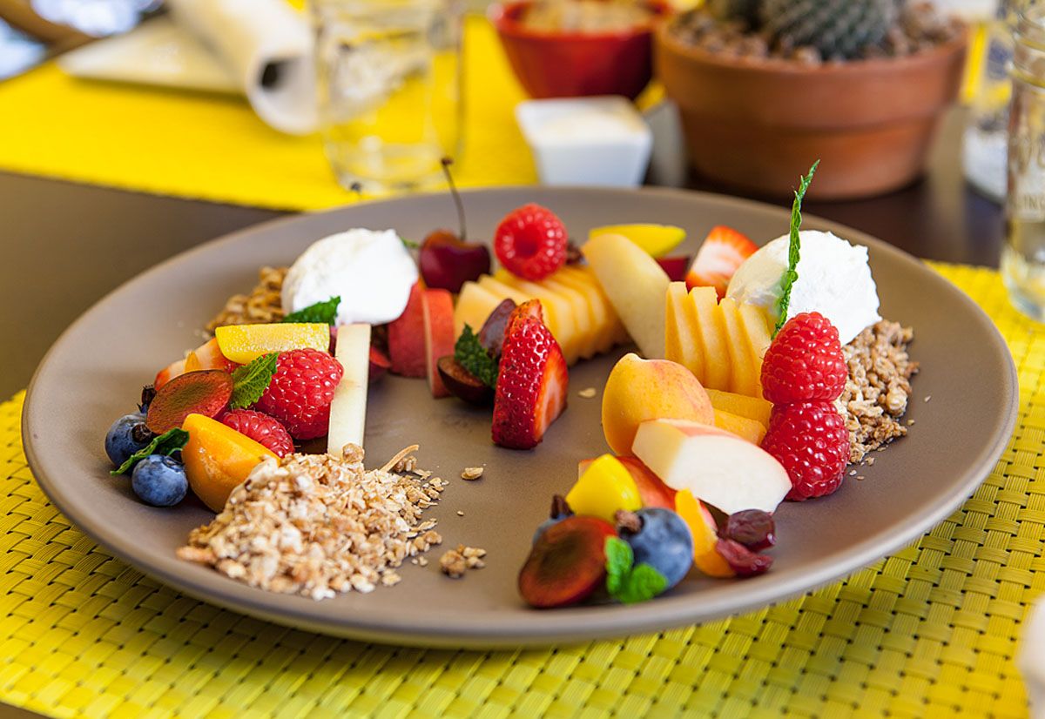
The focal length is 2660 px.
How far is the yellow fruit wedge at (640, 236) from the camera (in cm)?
84.4
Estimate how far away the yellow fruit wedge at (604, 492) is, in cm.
72.5
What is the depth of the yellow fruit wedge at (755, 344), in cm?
77.5
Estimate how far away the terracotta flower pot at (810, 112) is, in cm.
94.7
